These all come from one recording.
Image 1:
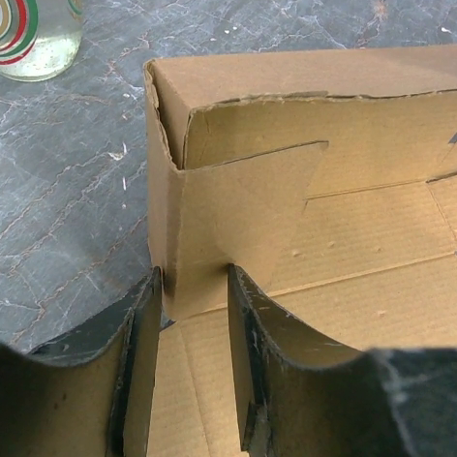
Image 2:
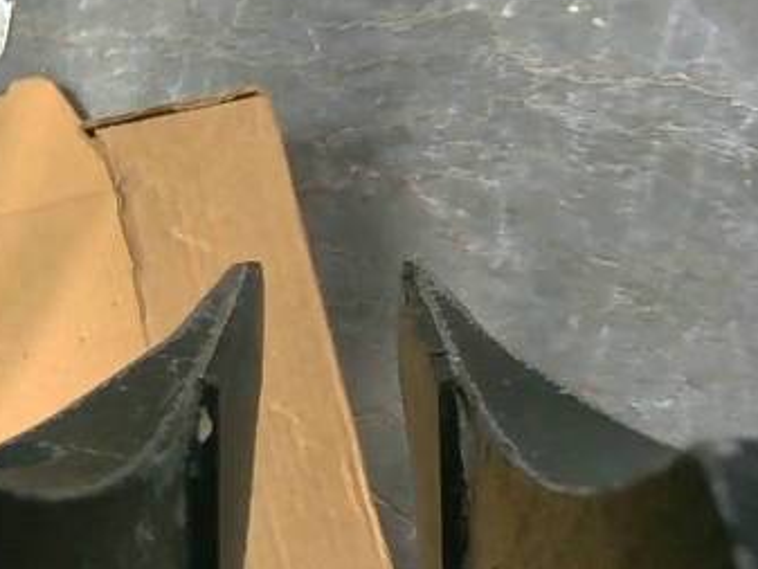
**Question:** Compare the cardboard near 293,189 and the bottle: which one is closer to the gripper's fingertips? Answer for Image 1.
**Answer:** cardboard

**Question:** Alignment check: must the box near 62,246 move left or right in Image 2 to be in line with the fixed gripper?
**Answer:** right

